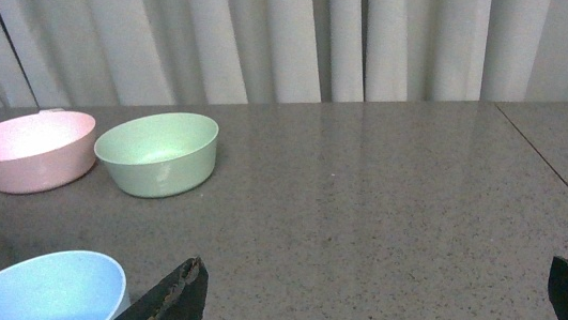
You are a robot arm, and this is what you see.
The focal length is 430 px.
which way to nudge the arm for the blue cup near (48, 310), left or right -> left
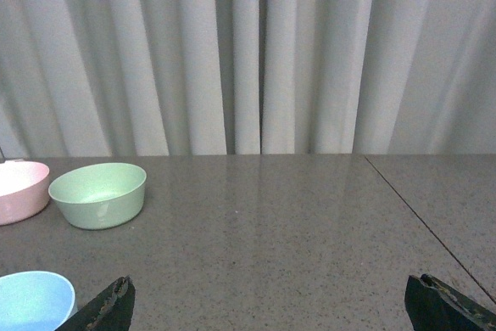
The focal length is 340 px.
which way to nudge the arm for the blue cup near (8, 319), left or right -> left
